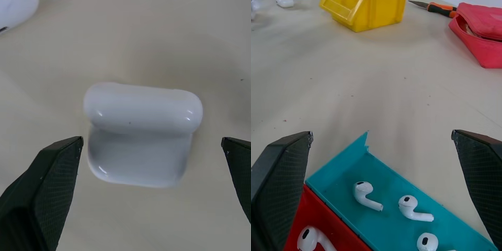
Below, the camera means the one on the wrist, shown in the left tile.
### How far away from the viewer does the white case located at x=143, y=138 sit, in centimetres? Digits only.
9.8

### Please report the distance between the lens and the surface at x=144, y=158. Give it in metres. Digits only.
0.100

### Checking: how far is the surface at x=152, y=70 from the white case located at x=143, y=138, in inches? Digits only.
1.3

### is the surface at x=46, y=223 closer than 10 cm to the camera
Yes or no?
yes

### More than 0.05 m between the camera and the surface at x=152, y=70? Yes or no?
yes

